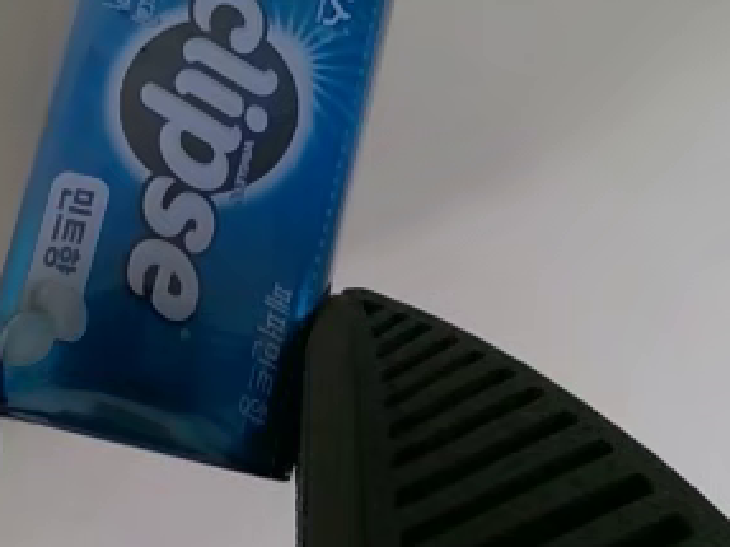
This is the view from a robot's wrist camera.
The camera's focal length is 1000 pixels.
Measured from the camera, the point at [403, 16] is 15.9cm away.
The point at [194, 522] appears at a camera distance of 15.7cm.
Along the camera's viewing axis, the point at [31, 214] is 11.3cm out.
